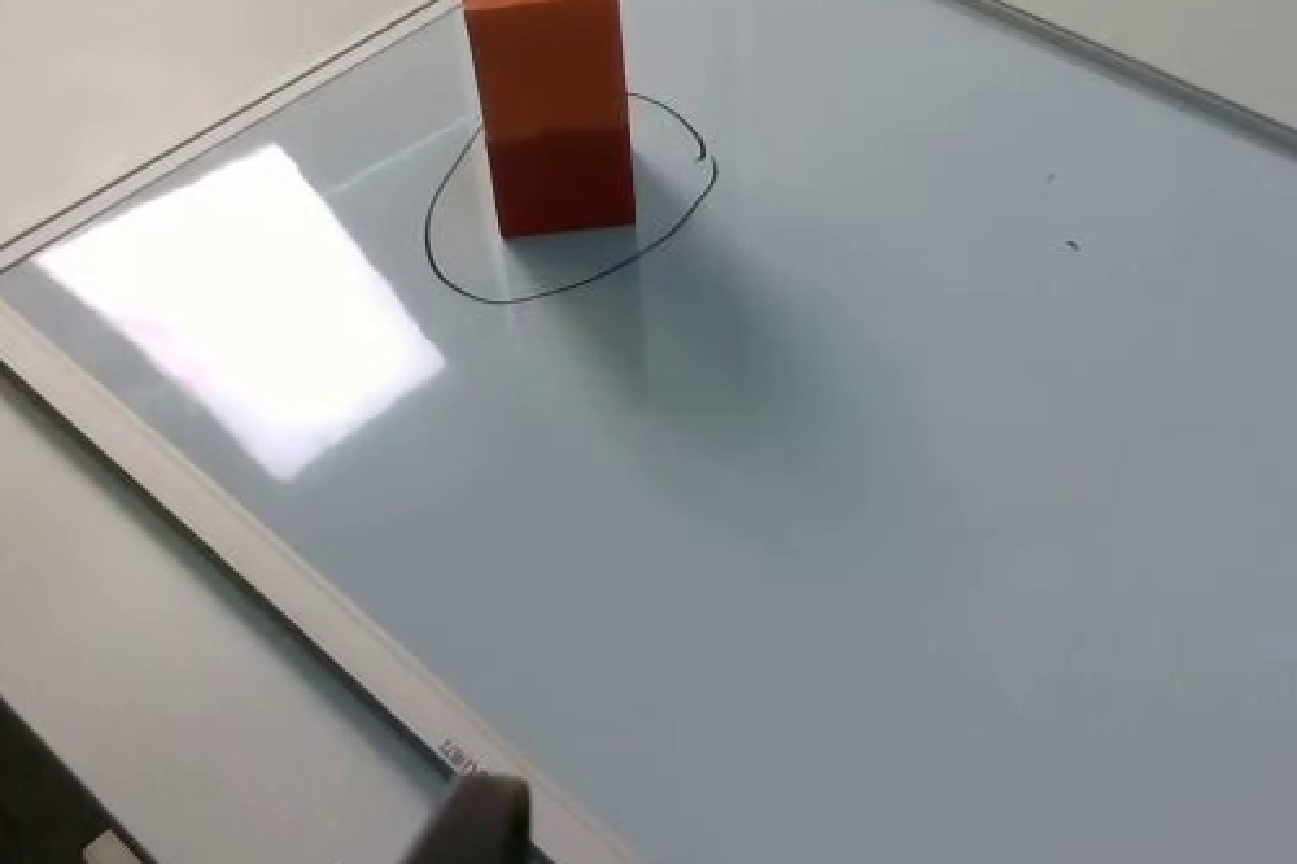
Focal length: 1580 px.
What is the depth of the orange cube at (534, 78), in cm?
51.2
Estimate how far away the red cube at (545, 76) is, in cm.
51.2
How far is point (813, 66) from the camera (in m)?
0.637
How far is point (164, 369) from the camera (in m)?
0.537
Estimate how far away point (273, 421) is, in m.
0.517
